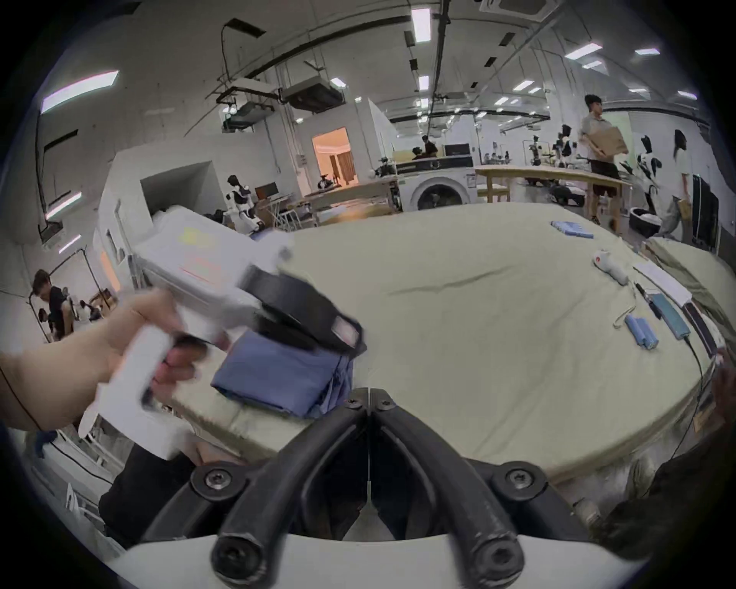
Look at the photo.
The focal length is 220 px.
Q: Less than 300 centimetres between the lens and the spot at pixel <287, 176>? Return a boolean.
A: False
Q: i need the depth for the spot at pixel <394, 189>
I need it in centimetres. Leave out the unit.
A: 169.0
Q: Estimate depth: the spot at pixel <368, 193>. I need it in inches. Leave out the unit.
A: 66.5
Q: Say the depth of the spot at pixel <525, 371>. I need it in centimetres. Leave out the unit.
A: 21.6
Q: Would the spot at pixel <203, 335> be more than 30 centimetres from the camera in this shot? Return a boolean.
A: False
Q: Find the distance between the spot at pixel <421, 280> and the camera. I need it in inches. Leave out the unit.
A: 17.8
